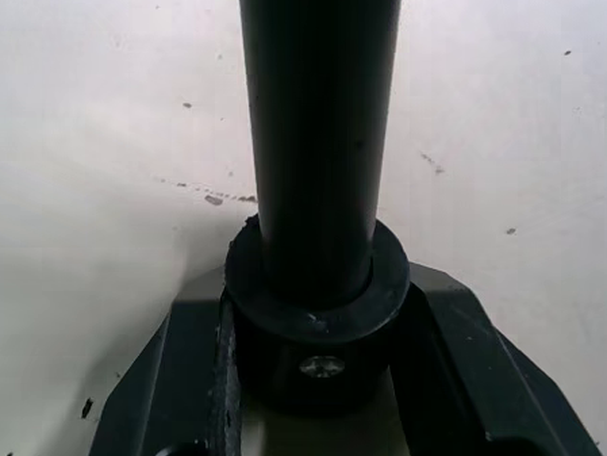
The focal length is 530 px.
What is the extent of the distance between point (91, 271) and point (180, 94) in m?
0.07

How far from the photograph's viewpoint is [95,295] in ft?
0.34

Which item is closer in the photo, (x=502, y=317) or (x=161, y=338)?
(x=161, y=338)

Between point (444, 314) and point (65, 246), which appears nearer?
point (444, 314)

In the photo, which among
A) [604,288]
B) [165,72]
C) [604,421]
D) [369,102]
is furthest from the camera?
[165,72]

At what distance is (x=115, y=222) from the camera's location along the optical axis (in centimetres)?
11.7

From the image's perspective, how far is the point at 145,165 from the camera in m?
0.13

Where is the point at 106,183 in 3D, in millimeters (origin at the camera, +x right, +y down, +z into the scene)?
(-48, -11, 126)

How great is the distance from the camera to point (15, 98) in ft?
0.49

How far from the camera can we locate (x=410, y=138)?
145 mm

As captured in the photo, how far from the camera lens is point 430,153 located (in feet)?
0.47

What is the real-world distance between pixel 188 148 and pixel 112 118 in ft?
0.09

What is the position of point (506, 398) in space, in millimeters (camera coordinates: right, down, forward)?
(23, 20, 64)

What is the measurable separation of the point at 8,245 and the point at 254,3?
0.09 metres

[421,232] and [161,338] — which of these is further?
[421,232]

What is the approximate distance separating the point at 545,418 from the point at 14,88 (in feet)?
0.52

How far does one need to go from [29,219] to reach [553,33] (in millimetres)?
177

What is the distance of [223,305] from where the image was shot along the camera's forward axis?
7.7 centimetres

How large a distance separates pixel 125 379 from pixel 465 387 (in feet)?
0.14

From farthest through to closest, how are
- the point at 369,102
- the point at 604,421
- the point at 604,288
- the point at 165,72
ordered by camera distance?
the point at 165,72 → the point at 604,288 → the point at 604,421 → the point at 369,102

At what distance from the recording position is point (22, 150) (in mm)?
133

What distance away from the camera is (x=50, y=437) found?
0.09 meters

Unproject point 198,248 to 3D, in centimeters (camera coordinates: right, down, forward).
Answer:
(-2.3, 0.4, 11.3)
